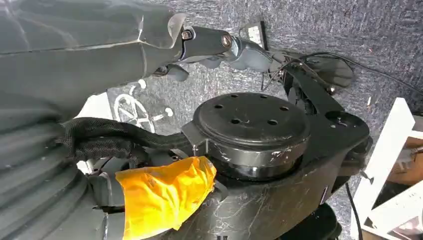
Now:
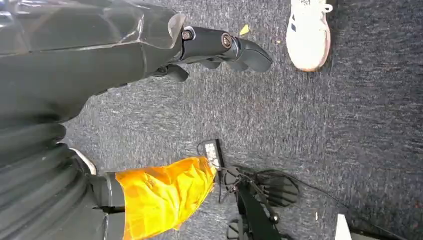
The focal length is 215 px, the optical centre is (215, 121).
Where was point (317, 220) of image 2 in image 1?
[368, 106]
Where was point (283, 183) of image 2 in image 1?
[335, 66]
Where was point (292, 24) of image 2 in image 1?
out of view
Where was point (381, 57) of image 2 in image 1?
out of view
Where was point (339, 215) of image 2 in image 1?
[397, 99]
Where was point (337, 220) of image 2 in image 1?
[394, 104]
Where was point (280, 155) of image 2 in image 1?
[338, 34]
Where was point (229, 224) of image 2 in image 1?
hidden
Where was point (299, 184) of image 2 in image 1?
[355, 67]
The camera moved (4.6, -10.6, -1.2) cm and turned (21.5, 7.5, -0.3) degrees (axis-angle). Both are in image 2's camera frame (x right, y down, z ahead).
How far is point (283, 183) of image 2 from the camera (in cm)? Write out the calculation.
In image 1: (335, 66)
Lens distortion: small
With the camera's turn undone = (335, 66) rotated by (-21.5, -7.5, 0.3) degrees = (298, 149)
Parallax in y = 149 − 183 = -34 px
Pixels from centre = 149 − 121 = 28 px
Depth = (focal length × move down − pixels from centre × move ahead) ÷ parallax = (215 × (-10.6) − 28 × (-1.2)) ÷ (-34) = (-2279 − (-33.6)) ÷ (-34) = -2245.4 ÷ (-34) = 66.0 cm
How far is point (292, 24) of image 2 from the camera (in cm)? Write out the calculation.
In image 1: out of view, so can't triangulate
Depth ≈ 56.9 cm
